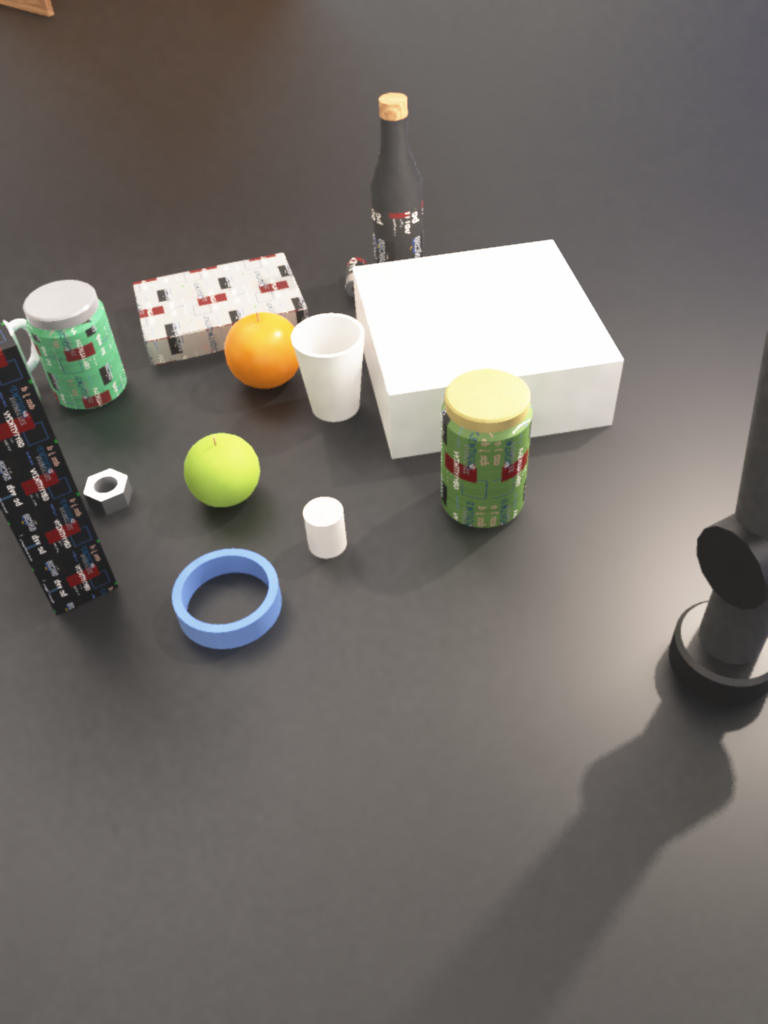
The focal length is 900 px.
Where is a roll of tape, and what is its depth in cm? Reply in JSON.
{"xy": [216, 568], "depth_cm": 81.0}
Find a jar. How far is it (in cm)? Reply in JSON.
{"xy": [75, 344], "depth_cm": 92.1}
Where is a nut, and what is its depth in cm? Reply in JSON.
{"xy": [105, 485], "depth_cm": 89.2}
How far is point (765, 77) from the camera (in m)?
1.503
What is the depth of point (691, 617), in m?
0.719
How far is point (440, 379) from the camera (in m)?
0.861
